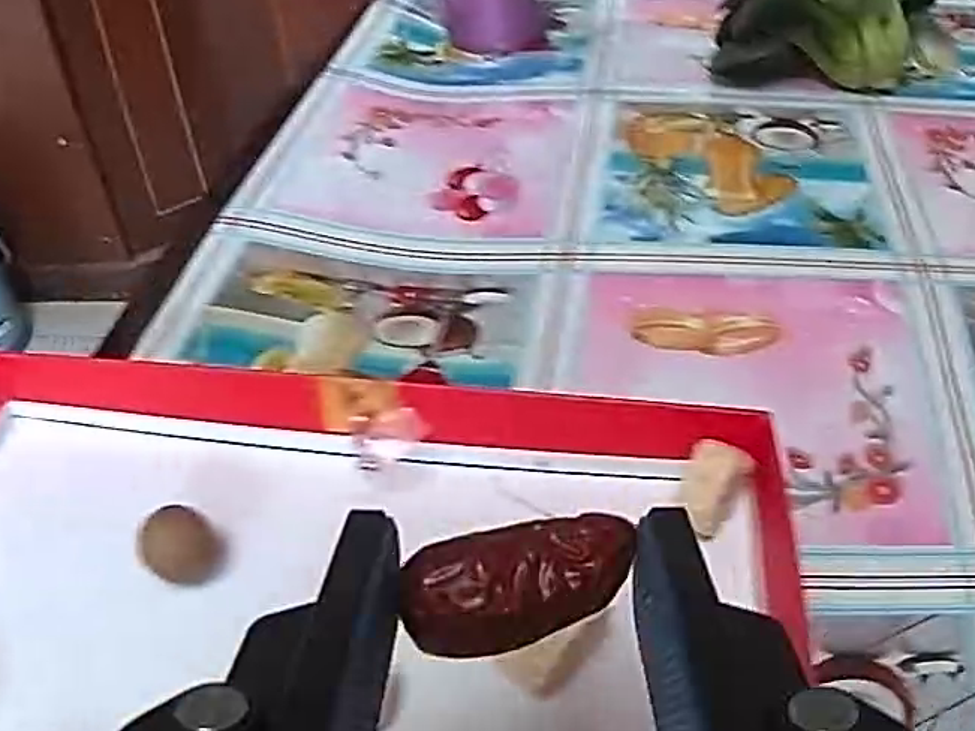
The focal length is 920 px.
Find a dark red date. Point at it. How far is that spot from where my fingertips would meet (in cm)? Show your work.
Where the fingertips would meet: at (508, 548), depth ≈ 13.1 cm
Dark red date: at (483, 593), depth ≈ 11.2 cm
Ahead = object depth - fingertip depth = 11.2 - 13.1 = -1.9 cm
Right of the fingertips ≈ -0.3 cm
Down from the fingertips ≈ 0.1 cm
Distance = sqrt(ahead^2 + right^2 + down^2) = sqrt((-1.9)^2 + (-0.3)^2 + 0.1^2) = 1.9 cm
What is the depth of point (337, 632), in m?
0.093
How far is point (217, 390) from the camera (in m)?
0.280
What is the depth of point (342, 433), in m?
0.280
